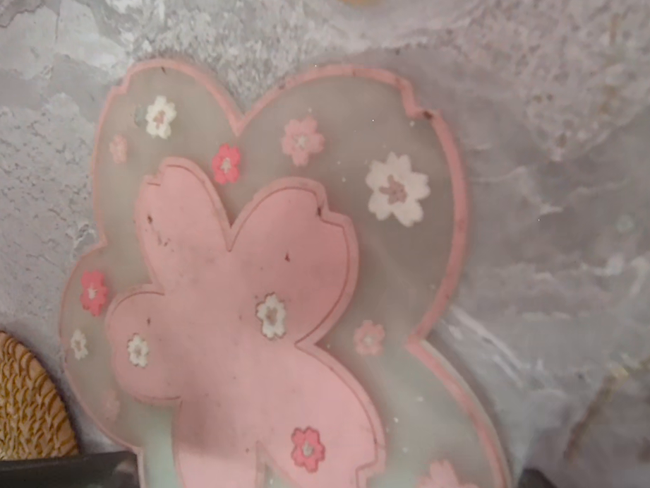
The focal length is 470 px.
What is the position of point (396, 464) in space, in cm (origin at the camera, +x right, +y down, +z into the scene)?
(1.7, 4.7, 11.2)

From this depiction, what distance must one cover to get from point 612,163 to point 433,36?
4.1cm

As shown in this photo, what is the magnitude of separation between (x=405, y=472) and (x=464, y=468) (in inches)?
0.55

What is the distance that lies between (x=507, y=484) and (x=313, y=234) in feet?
0.214

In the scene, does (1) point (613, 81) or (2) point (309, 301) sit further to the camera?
(2) point (309, 301)

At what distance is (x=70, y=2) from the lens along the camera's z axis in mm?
154

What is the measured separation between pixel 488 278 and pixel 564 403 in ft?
0.085

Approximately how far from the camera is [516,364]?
0.096 m

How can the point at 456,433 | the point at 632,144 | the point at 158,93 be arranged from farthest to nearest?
the point at 158,93
the point at 456,433
the point at 632,144

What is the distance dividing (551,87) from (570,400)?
0.055 meters

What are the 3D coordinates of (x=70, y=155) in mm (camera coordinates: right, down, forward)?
(-89, -29, 163)

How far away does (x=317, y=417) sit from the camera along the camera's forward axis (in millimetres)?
122

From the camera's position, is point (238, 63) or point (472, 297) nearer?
point (472, 297)

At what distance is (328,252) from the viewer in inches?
4.55

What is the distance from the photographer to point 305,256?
11.9cm

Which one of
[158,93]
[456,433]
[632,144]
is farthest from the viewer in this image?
[158,93]

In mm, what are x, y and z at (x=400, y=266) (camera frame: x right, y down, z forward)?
(17, 4, 106)

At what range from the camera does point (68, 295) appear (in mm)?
174

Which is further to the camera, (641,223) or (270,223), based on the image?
(270,223)

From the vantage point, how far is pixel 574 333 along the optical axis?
0.091 meters

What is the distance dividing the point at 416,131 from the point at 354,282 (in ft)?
0.115

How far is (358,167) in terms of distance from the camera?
0.357 ft

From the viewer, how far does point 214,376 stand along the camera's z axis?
140mm
